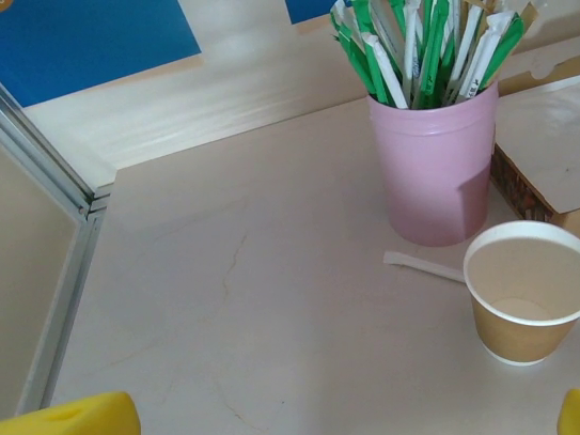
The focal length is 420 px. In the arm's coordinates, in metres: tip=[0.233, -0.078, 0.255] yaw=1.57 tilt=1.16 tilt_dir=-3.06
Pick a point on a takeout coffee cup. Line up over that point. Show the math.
Takeout coffee cup: pixel (533, 289)
Where the gripper would land: below the image
Gap right in the image ≈ 0.120 m
Gap up in the image ≈ 0.172 m
Image right, in the arm's axes = (cos(yaw), sin(yaw)) = (cos(1.57), sin(1.57)) = (0.001, 1.000)
Image up, in the arm's axes = (-sin(yaw), cos(yaw)) = (-1.000, 0.001)
Move = gap right × image right + gap up × image up = 0.120 × (0.001, 1.000) + 0.172 × (-1.000, 0.001) = (-0.172, 0.120) m
Target = tip + move = (0.233, -0.078) + (-0.172, 0.120) = (0.061, 0.042) m
Distance to move = √((-0.172)² + 0.120²) = 0.210 m
Already lined up (within 0.02 m)? 0.210 ≥ 0.02, so no
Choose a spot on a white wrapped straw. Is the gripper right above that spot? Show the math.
White wrapped straw: pixel (425, 267)
Where the gripper would land: below the image
Gap right in the image ≈ 0.036 m
Gap up in the image ≈ 0.223 m
Image right, in the arm's axes = (cos(yaw), sin(yaw)) = (cos(1.57), sin(1.57)) = (0.001, 1.000)
Image up, in the arm's axes = (-sin(yaw), cos(yaw)) = (-1.000, 0.001)
Move = gap right × image right + gap up × image up = 0.036 × (0.001, 1.000) + 0.223 × (-1.000, 0.001) = (-0.223, 0.036) m
Target = tip + move = (0.233, -0.078) + (-0.223, 0.036) = (0.010, -0.042) m
Distance to move = √((-0.223)² + 0.036²) = 0.226 m
Lined up (within 0.02 m)? 0.226 ≥ 0.02, so no
